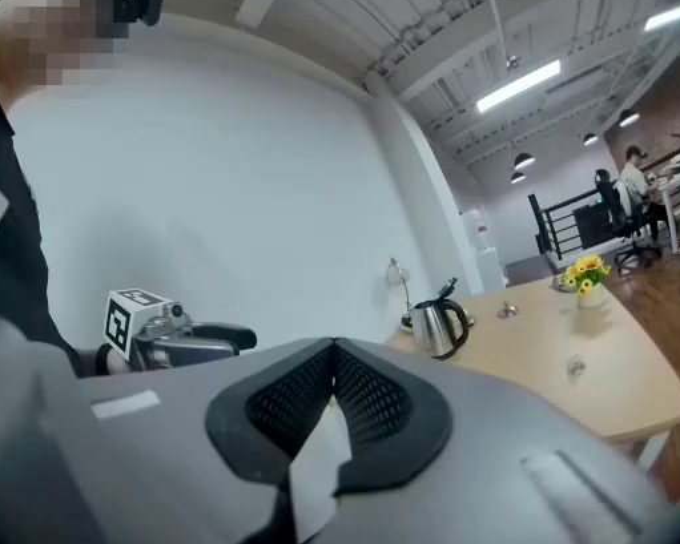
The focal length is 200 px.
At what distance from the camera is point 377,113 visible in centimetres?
151.2

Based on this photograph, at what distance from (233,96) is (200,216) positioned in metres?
0.667

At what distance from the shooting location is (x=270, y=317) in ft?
2.175

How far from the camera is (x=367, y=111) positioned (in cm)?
155.2

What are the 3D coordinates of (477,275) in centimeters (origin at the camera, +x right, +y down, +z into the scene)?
(128.8, 6.9, 169.9)

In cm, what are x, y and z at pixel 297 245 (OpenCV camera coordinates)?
(-17.1, -10.5, 78.8)

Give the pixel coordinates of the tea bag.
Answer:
(575, 365)

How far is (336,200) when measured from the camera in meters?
0.992

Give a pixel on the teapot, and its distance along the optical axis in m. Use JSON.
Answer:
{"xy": [438, 327], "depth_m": 0.670}

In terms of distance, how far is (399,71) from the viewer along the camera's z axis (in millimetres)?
1414

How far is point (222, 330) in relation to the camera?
25.1cm

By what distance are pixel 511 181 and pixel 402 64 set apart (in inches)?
213.22

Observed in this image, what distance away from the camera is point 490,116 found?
2245mm

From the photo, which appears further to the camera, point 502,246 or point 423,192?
point 502,246

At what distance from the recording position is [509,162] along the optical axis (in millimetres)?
4333

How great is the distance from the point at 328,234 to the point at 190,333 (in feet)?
2.415

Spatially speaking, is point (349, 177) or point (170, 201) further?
point (349, 177)

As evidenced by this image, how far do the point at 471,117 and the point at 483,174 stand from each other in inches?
131.81

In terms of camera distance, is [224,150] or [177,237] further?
[224,150]
